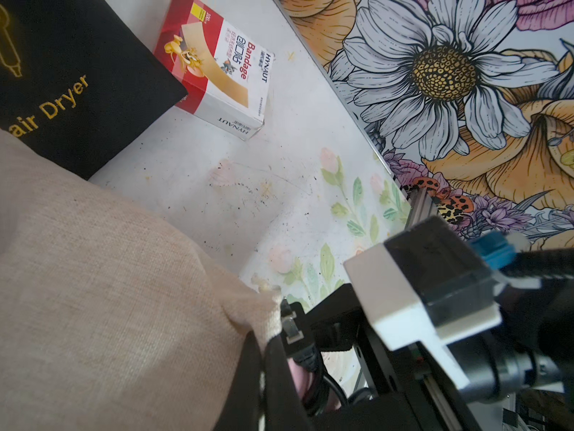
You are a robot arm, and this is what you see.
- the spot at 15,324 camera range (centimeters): 9
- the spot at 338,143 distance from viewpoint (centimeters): 45
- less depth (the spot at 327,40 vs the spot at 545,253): spot at 545,253
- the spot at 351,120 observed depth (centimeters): 48
